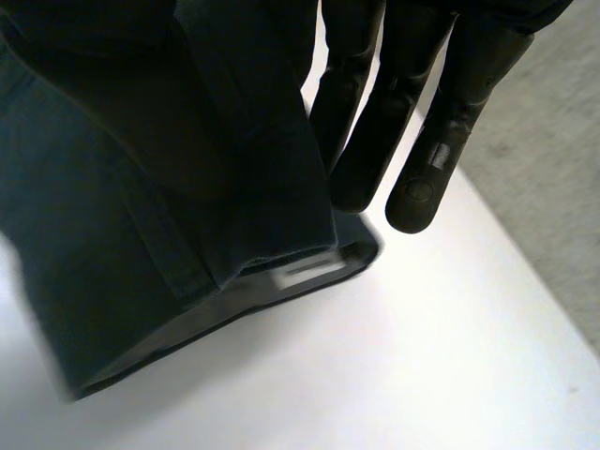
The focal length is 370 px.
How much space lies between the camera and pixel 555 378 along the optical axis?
49.1cm

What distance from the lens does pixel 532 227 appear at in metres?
0.613

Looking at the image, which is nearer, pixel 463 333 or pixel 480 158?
pixel 463 333

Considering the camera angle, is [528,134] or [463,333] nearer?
[463,333]

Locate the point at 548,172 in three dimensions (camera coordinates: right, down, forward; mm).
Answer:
(402, -80, 583)

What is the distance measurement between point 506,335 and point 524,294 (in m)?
0.121

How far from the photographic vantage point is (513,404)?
414mm

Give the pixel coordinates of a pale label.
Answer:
(310,271)

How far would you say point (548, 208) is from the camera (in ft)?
1.945

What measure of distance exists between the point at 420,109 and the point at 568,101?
0.752 feet

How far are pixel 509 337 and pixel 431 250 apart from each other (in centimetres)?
15.5

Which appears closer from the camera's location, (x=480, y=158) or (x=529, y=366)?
(x=529, y=366)

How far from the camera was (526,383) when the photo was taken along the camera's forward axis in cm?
44.8

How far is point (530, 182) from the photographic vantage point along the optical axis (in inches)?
23.72

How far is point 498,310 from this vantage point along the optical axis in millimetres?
492

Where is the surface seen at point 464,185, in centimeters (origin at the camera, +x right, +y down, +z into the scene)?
(29.1, -6.4, 63.8)

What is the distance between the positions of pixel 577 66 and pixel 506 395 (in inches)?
18.65

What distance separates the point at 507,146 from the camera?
61.4cm
